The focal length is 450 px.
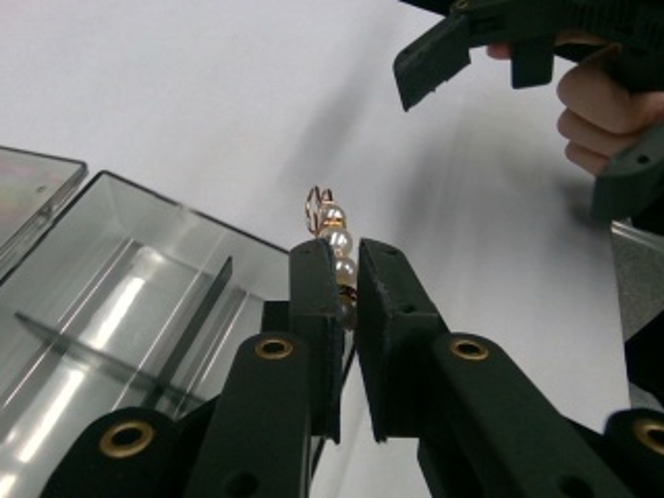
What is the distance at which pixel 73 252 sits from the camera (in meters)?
0.187

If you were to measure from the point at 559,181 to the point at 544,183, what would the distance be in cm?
1.3

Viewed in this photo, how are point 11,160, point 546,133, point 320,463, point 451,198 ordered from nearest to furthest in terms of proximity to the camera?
point 320,463 → point 11,160 → point 451,198 → point 546,133

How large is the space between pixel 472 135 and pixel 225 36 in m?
0.189

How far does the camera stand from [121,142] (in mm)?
246

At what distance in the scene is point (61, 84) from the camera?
0.258 meters

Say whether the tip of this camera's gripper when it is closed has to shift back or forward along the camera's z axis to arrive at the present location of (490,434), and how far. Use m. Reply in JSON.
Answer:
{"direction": "back", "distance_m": 0.068}

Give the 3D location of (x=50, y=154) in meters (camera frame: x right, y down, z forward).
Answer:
(-0.150, -0.051, 0.231)

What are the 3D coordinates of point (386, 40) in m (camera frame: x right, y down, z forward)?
(0.043, -0.166, 0.360)

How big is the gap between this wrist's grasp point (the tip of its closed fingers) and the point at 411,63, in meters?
0.120

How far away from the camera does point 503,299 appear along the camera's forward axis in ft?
0.820

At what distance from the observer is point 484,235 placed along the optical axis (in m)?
0.272

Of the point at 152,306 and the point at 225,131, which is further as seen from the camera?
the point at 225,131

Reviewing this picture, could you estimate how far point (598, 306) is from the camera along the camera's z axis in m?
0.264

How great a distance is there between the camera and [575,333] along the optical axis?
250 millimetres

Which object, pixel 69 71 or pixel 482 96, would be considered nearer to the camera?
pixel 69 71

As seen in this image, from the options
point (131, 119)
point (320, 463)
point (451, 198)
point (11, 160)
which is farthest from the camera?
point (451, 198)

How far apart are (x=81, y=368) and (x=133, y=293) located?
0.038 m

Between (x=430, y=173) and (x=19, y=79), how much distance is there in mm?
254

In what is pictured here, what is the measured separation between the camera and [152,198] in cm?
17.9

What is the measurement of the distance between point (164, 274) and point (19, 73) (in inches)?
6.47

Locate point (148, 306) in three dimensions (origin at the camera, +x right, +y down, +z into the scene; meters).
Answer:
(-0.084, 0.026, 0.200)

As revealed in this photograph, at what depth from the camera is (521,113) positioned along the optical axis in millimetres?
349

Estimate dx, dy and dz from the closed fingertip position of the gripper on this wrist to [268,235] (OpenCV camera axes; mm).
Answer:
(-36, -15, 122)

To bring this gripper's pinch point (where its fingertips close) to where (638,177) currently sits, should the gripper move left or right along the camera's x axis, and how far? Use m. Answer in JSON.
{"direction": "right", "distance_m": 0.083}

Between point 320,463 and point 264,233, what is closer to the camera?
point 320,463

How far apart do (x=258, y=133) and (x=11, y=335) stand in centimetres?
16.9
